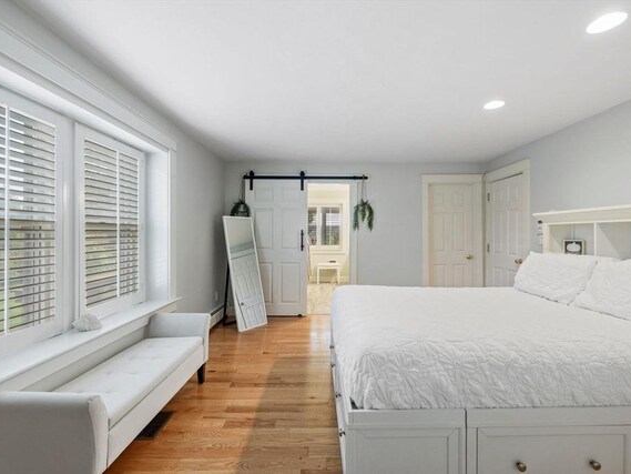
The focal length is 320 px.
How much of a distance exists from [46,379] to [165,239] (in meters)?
1.49

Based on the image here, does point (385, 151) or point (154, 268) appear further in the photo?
point (385, 151)

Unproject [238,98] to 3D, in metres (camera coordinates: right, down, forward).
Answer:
(-0.60, -1.09, 2.52)

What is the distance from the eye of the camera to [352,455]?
1395 millimetres

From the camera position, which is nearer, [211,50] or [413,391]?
[413,391]

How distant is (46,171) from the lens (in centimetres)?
191

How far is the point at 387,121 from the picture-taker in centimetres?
300

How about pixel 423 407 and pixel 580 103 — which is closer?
pixel 423 407

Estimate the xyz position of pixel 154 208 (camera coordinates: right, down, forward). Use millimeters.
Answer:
(-1491, -269, 3010)

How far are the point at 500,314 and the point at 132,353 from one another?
2484mm

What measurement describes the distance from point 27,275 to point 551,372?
267 cm

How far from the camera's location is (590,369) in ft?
4.57

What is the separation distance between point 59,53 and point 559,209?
4170 millimetres

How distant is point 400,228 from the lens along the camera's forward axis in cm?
475

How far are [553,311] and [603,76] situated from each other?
1610mm

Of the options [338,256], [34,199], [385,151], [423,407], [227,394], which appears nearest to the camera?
[423,407]

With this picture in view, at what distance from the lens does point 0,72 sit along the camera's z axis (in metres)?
1.50

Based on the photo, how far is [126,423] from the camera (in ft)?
5.29

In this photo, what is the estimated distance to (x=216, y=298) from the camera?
14.6 feet

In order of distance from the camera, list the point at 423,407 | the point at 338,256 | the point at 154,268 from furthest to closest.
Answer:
the point at 338,256 > the point at 154,268 > the point at 423,407

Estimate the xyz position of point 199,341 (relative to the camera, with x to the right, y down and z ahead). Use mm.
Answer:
(-917, 824, 2547)

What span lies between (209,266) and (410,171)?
10.5 feet

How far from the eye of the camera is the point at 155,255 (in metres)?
2.99
